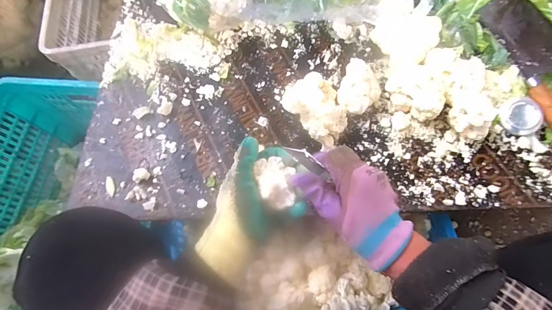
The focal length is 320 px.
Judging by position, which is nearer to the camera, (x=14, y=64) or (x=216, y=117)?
(x=216, y=117)

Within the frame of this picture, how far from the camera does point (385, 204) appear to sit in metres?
0.31

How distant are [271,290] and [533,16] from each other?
685mm

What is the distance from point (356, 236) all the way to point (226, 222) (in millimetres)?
140

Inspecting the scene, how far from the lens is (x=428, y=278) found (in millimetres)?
289

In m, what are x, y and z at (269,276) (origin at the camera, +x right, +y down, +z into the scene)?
(-0.010, 0.222, 0.583)

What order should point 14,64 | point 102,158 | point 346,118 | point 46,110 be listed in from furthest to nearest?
point 14,64 > point 46,110 > point 102,158 > point 346,118

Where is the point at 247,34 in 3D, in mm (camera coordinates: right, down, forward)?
(-56, -243, 642)

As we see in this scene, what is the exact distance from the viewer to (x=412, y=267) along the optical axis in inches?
11.78

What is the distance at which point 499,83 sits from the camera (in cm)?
52.9

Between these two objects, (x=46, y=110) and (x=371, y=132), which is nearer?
(x=371, y=132)

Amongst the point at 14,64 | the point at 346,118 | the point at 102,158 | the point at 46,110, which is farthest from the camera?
the point at 14,64

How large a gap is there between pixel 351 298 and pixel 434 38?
479 mm

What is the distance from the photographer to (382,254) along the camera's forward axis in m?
0.31

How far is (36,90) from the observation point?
0.82 meters

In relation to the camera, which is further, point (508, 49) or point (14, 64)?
point (14, 64)

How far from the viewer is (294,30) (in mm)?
633

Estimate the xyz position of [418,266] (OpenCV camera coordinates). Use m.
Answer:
(0.139, 0.109, 0.297)

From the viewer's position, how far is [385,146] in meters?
0.52

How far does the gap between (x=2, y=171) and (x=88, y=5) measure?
56.3 centimetres

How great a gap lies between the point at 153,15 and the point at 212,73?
0.22 meters

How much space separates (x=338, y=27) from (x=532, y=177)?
43.2 centimetres

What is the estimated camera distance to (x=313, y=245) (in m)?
0.59
